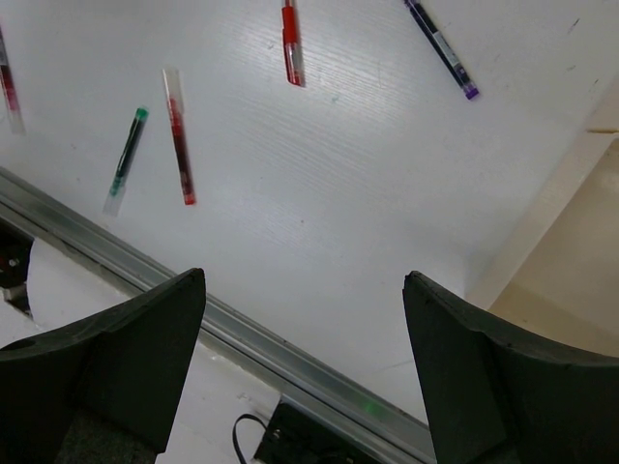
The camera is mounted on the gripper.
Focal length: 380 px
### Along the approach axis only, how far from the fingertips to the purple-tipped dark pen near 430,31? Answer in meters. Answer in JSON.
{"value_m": 0.229}

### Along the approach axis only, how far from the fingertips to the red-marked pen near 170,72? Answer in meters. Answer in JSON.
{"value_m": 0.292}

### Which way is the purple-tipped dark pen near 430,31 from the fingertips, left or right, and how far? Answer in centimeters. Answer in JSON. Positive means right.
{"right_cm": 9.3}

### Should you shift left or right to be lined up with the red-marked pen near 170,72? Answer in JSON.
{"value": "left"}

